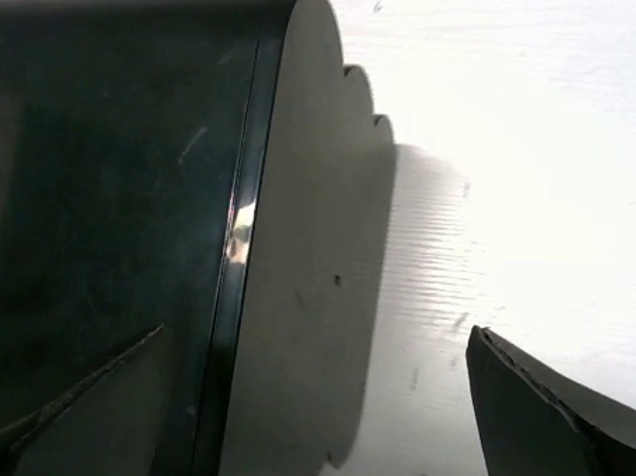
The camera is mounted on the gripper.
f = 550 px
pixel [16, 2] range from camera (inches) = 8.7
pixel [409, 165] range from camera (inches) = 13.7
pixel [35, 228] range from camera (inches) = 7.7
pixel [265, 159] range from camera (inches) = 6.8
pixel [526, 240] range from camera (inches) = 12.6
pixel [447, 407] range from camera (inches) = 12.4
